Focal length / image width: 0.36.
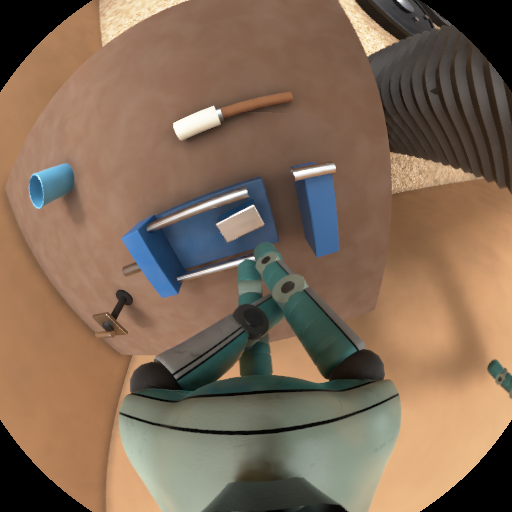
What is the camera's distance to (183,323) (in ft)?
1.209

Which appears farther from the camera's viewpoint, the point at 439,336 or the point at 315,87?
the point at 439,336

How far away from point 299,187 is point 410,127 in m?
0.437

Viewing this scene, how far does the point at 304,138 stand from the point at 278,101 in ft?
0.191

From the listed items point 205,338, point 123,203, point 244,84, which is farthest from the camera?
point 123,203

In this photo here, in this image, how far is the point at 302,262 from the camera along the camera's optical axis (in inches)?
11.65

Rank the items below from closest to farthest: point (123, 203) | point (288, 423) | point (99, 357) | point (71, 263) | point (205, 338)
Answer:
1. point (288, 423)
2. point (205, 338)
3. point (123, 203)
4. point (71, 263)
5. point (99, 357)

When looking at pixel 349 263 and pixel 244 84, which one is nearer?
pixel 244 84

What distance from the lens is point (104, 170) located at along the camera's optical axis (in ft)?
0.608

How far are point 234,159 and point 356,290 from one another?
1.116 feet

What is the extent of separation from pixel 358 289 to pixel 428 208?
3.276 feet

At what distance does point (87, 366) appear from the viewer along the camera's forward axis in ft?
1.049

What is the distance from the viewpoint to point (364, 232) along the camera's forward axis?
27.1 cm

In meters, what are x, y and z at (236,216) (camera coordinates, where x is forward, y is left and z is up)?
(0.197, 0.021, 0.043)

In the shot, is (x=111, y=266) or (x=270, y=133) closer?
(x=270, y=133)

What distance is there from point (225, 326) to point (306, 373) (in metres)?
0.420

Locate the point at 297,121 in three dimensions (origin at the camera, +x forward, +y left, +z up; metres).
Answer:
(0.180, -0.051, 0.167)

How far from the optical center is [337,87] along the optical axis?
0.491ft

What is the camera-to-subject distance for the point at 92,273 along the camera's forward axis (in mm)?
282

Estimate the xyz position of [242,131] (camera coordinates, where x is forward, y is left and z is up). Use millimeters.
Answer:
(186, 16, 150)

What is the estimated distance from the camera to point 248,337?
7.4 centimetres

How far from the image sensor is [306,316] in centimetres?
6.6

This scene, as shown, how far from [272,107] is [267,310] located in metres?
0.222
